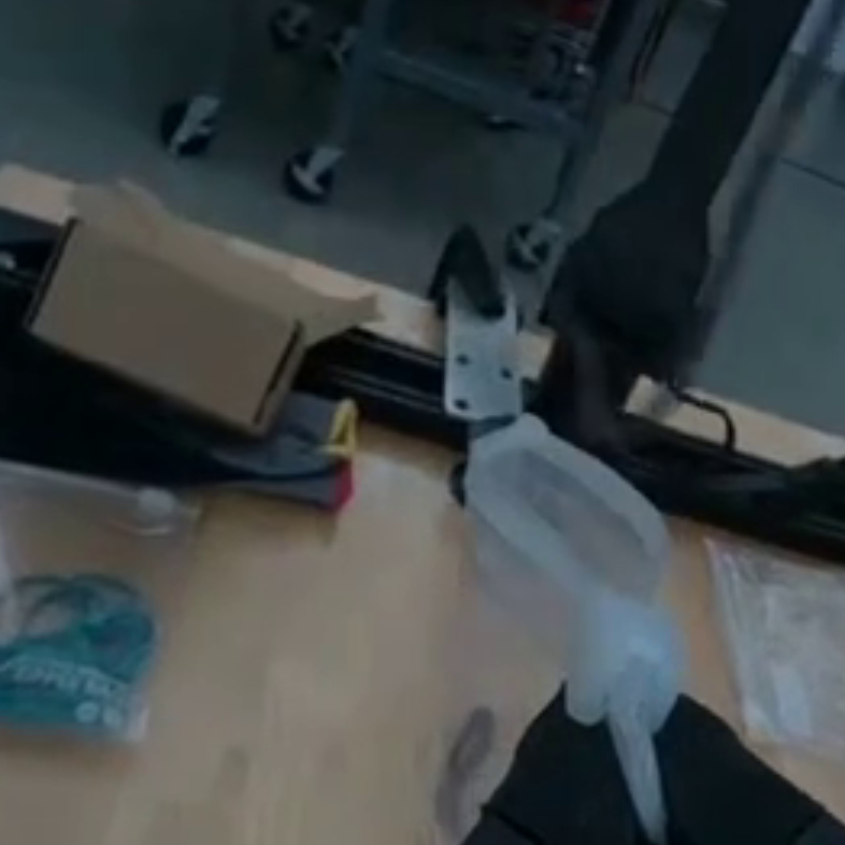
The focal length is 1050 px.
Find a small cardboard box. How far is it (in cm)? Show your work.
Location: (175, 308)
Endpoints: (59, 249), (299, 361)
Size in pixels = √((299 − 59)² + (361 − 249)²) = 265 px
Actual size ≈ 10.7 cm
Distance = focal length × actual size ÷ size in pixels = 1050 × 10.7 ÷ 265 = 42.4 cm
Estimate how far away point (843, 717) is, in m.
0.576
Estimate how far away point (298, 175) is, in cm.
255.9
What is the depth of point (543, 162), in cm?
346.7
